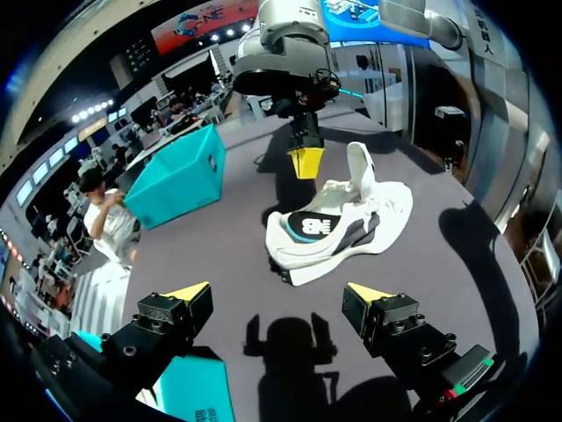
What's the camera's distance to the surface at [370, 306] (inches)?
2.8 in
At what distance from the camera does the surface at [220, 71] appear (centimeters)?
406.3 cm
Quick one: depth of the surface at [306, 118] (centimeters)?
19.3 cm
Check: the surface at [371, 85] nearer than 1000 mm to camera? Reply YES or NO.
NO
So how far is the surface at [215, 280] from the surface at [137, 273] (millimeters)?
291 mm
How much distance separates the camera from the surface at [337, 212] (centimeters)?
28.3 cm
